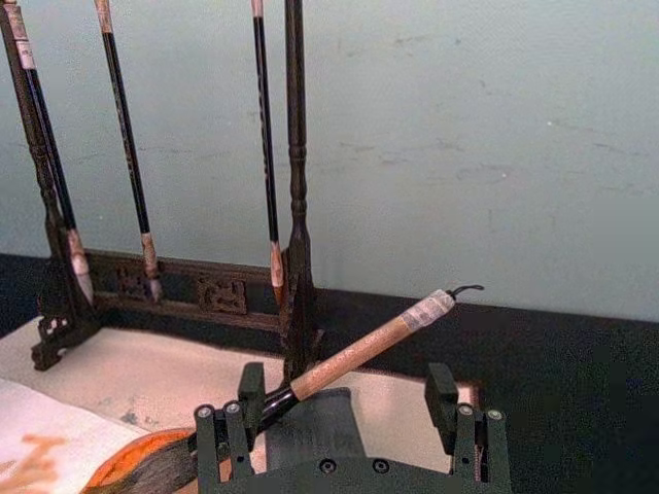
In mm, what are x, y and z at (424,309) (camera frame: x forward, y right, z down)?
(254, 61, 39)

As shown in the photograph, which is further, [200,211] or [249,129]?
[200,211]

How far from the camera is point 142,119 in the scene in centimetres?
52.4

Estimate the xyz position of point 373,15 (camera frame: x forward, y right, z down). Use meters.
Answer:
(0.404, 0.046, -0.232)

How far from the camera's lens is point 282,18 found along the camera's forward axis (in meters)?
0.428

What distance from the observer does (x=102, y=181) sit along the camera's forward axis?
0.580 metres

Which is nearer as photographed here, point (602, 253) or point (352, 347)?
point (352, 347)

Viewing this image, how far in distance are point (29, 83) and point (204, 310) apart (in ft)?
0.774

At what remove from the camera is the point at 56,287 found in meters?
0.396

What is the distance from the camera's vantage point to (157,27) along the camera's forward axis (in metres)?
0.470

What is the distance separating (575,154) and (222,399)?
0.408 metres

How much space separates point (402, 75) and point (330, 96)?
0.264 feet

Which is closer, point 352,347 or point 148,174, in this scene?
point 352,347

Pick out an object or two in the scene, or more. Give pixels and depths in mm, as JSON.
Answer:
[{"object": "brush", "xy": [360, 353], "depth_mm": 258}]

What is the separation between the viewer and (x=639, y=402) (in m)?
0.324

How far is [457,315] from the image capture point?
0.461m

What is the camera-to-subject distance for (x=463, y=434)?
13.0 centimetres

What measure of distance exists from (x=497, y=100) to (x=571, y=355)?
0.259 metres
